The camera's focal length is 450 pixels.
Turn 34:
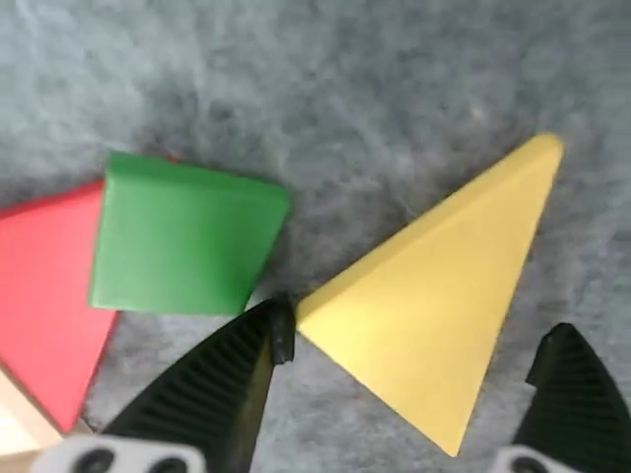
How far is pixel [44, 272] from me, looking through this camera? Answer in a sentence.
Pixel [44, 272] sits 0.109 m from the camera.
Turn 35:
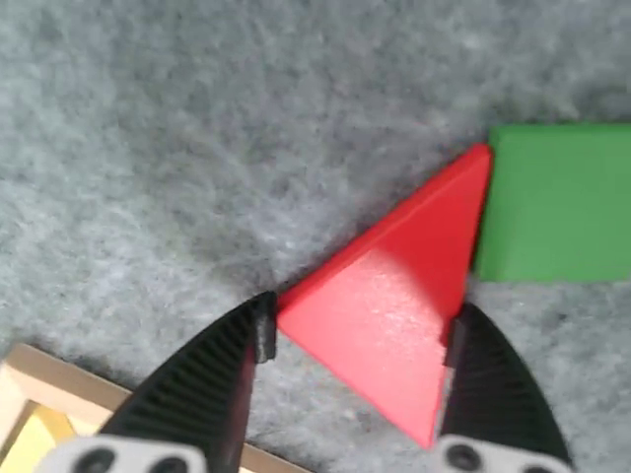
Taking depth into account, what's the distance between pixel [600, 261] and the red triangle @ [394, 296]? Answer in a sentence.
A string stretched from pixel [600, 261] to the red triangle @ [394, 296] would measure 0.046 m.
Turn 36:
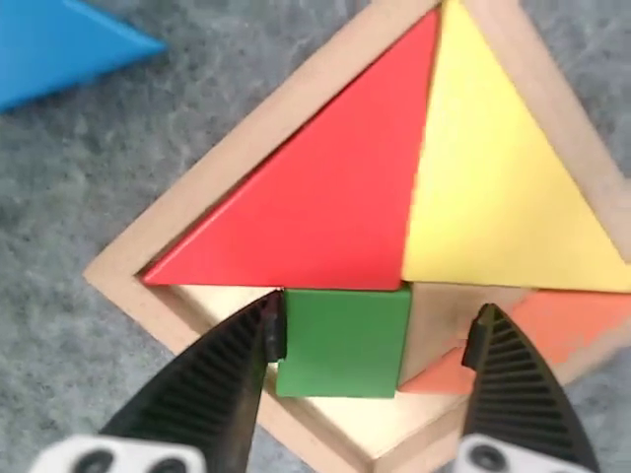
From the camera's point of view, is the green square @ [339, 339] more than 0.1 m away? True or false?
true
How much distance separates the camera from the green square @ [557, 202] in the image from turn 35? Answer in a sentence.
The distance between the lens and the green square @ [557, 202] in the image from turn 35 is 0.095 m.
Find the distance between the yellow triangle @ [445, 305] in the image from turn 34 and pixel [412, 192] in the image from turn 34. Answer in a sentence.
distance from the yellow triangle @ [445, 305] in the image from turn 34 to pixel [412, 192] in the image from turn 34 is roughly 0.027 m
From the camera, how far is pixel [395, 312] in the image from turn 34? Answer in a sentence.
In camera coordinates, pixel [395, 312] in the image from turn 34 has a depth of 0.106 m.
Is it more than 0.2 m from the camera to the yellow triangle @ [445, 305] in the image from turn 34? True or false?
false
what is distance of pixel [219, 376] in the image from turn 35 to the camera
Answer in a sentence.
The depth of pixel [219, 376] in the image from turn 35 is 0.093 m.
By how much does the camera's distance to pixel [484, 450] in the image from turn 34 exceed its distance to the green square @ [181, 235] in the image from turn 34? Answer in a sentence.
The distance from the camera to pixel [484, 450] in the image from turn 34 exceeds that to the green square @ [181, 235] in the image from turn 34 by 0.052 m.
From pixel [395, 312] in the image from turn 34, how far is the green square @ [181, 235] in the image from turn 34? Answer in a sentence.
In the real scene, pixel [395, 312] in the image from turn 34 and the green square @ [181, 235] in the image from turn 34 are separated by 0.052 m, point to point.
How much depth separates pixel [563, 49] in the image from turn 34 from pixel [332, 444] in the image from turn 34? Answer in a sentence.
The front-to-back separation from pixel [563, 49] in the image from turn 34 back to pixel [332, 444] in the image from turn 34 is 0.063 m.
